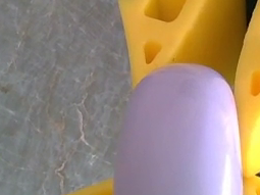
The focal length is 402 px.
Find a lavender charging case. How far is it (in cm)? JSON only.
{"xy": [179, 158], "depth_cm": 5.9}
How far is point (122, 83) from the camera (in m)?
0.496
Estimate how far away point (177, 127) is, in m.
0.062
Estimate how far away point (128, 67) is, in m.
0.519
